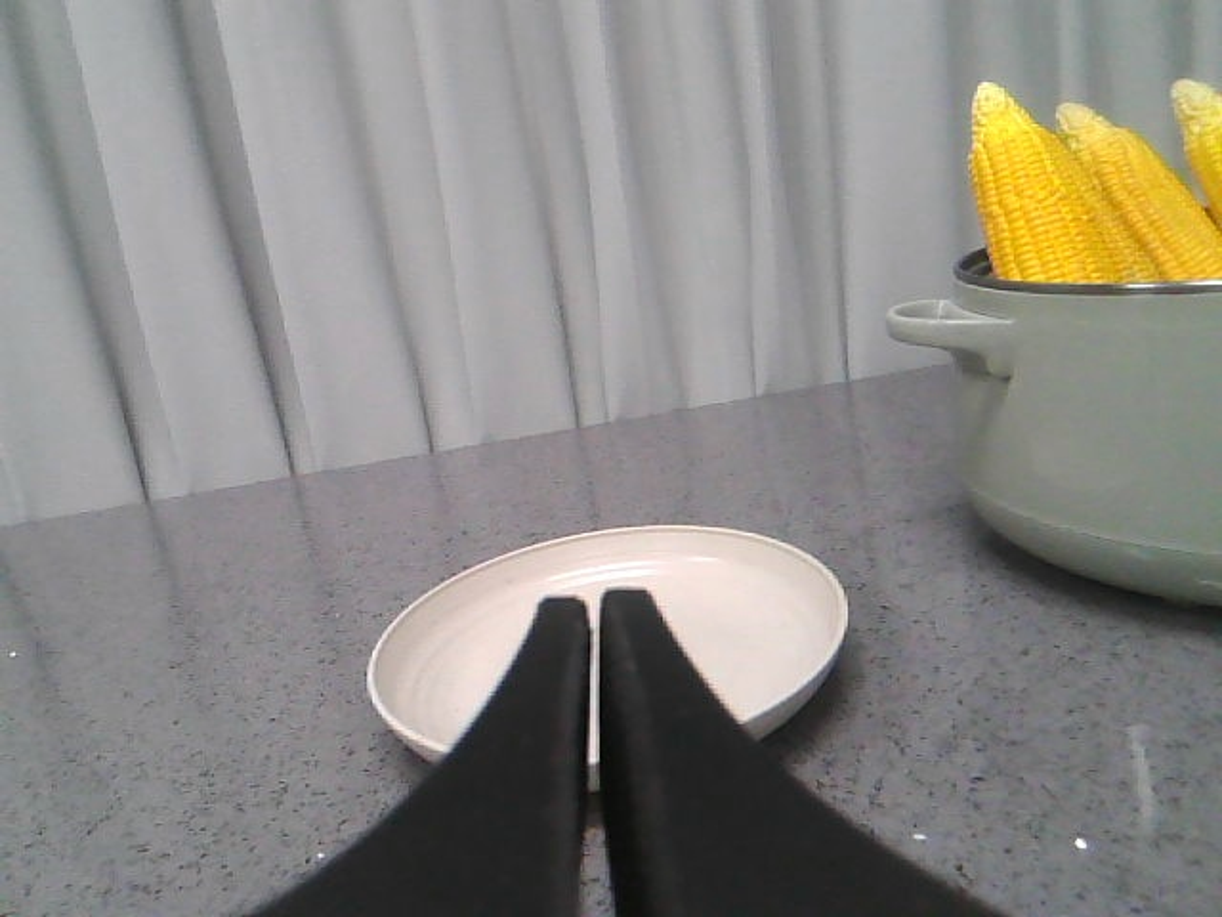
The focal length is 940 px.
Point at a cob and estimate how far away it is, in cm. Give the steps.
Location: (1156, 205)
Opposite edges: (1115, 208), (1171, 169)
Apparent size = √((1171 − 1115)² + (208 − 169)²) = 68 px
True size ≈ 3.6 cm
Distance from the camera = focal length × true size ÷ apparent size = 940 × 3.6 ÷ 68 = 49.8 cm
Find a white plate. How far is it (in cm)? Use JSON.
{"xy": [757, 612], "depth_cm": 41.9}
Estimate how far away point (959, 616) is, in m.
0.410
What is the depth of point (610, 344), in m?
0.812
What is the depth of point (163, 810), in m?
0.365
